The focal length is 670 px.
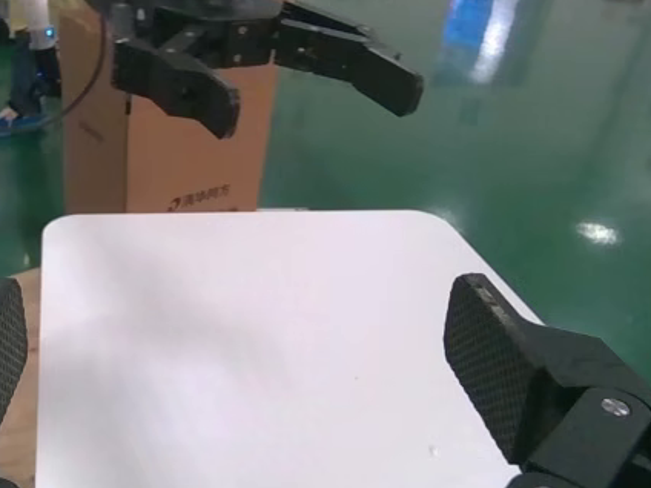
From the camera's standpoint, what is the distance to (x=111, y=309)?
0.749 m

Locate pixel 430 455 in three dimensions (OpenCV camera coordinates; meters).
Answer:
(0.094, 0.196, 0.643)

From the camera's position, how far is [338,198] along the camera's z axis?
9.493 ft

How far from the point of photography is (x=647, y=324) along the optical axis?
2426 mm

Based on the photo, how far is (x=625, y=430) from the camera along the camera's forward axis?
10.3 cm

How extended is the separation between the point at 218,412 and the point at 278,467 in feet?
0.276

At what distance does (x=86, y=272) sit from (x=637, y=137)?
3.583m

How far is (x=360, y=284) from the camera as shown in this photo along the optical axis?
858mm

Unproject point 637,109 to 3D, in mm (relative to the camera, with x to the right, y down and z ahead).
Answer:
(1716, -751, 4152)

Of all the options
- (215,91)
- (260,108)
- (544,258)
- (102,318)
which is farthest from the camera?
(544,258)

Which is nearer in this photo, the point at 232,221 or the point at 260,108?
the point at 232,221

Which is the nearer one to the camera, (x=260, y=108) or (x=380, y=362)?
(x=380, y=362)

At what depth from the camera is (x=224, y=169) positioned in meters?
1.599

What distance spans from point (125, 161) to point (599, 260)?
197.2cm

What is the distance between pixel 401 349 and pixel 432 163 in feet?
8.484

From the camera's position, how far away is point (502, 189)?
312.6cm

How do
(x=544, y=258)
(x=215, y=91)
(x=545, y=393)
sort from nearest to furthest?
(x=545, y=393) → (x=215, y=91) → (x=544, y=258)

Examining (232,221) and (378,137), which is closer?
(232,221)

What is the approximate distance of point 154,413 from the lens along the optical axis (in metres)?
0.629

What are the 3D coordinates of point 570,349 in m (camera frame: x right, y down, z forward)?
(0.042, 0.018, 0.126)

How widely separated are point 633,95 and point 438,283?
3902mm

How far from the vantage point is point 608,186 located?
3.276 metres

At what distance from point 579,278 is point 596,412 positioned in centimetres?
263.4
